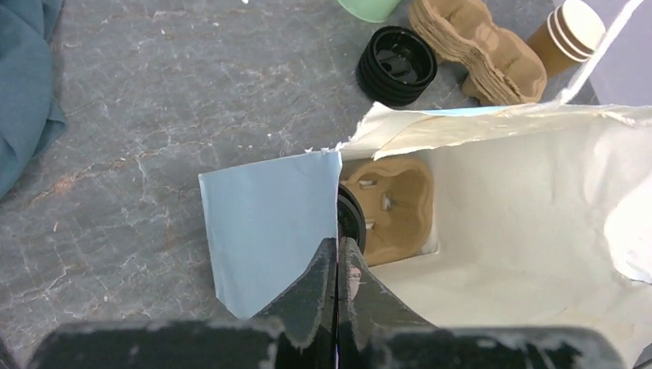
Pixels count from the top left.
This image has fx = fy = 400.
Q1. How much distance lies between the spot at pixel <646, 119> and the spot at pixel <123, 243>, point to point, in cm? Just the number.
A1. 39.1

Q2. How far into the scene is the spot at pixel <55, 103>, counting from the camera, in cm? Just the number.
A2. 36.0

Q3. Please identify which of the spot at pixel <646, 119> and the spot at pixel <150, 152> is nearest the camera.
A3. spot at pixel <646, 119>

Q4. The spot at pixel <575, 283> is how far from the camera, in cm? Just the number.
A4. 26.4

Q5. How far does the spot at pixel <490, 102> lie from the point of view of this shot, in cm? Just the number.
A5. 55.4

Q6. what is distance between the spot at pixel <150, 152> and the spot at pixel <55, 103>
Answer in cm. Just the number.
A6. 8.5

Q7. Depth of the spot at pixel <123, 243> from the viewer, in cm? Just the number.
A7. 35.0

